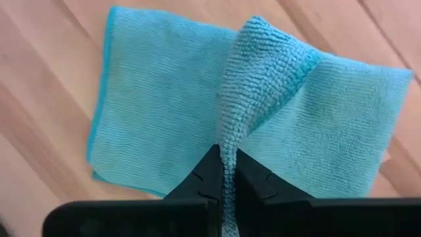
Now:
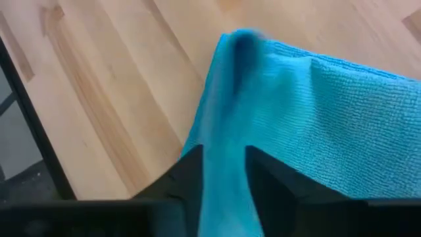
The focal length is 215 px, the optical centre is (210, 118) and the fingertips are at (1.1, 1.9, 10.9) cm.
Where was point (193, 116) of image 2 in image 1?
[97, 87]
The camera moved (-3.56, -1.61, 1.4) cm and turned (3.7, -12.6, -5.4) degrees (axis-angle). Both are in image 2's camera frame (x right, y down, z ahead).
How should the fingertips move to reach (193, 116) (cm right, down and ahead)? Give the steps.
Match in image 1: (97, 87)
Lens distortion: small
With the camera's turn undone = (97, 87) rotated by (-3.7, 12.6, 5.4) degrees = (155, 96)
Parallax in x = 155 - 193 = -38 px
Pixels from centre = 155 - 210 = -55 px
Depth = (focal length × move right - pixels from centre × move ahead) / parallax = (215 × (-3.56) - (-55) × 1.4) / (-38) = (-765.4 - (-77)) / (-38) = -688.4 / (-38) = 18.1 cm
Right of the camera = (x - centre x) × depth / focal length = (193 - 210) × 18.1 / 215 = -1.4 cm
Down from the camera = (y - centre y) × depth / focal length = (116 - 118) × 18.1 / 215 = -0.2 cm
From the fingertips = (right, down, depth) - fingertips = (-1.4, -0.2, 18.1) - (1.1, 1.9, 10.9) = (-2.5, -2.1, 7.2) cm
Between the fingers? no
